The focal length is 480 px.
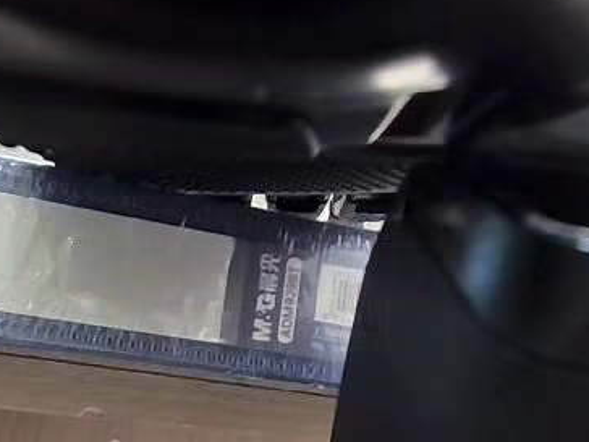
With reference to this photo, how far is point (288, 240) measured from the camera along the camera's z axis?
0.101 metres

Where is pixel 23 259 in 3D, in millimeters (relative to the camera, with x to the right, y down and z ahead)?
(-50, 7, 85)

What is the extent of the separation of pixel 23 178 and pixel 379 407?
7.7 centimetres

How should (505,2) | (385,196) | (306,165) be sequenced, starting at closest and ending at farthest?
(505,2) < (306,165) < (385,196)

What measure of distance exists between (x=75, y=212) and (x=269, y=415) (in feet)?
0.179

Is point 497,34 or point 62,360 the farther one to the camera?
point 62,360

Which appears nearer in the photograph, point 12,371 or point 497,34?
point 497,34

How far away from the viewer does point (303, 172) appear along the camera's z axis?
70 mm

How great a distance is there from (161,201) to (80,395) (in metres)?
0.041

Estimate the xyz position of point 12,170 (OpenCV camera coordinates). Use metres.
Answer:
(-0.053, -0.009, 0.090)

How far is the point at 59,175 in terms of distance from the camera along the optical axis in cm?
9.2

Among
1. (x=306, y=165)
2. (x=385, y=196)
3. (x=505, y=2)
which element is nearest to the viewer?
(x=505, y=2)

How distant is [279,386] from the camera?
8.8 cm

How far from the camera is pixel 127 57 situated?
0.162 ft

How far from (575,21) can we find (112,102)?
0.148 ft

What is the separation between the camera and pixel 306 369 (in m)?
0.090

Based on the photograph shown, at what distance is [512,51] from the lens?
1.93 inches

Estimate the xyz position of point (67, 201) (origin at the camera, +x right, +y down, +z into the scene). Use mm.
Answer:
(-44, -4, 91)

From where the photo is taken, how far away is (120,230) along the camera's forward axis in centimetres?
9.1

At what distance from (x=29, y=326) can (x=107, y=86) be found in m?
0.051

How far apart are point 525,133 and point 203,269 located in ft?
0.198

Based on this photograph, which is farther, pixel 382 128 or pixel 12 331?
pixel 12 331

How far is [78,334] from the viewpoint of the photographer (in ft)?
0.268
